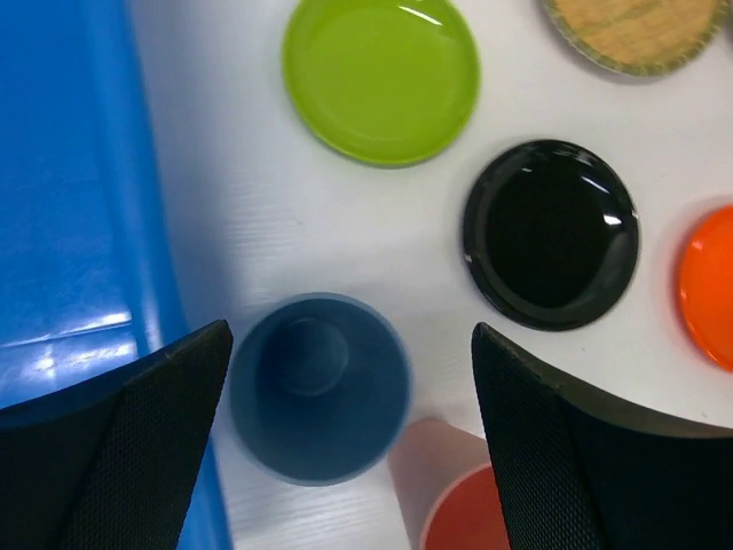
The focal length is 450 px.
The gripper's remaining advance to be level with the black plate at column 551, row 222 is 18.0 cm.
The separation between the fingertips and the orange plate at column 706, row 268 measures 37.9 cm.
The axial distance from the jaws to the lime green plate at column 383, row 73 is 25.6 cm.
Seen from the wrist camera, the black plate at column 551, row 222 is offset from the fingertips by 15.1 cm to the right.
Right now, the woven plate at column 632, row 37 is 39.1 cm from the gripper tips.
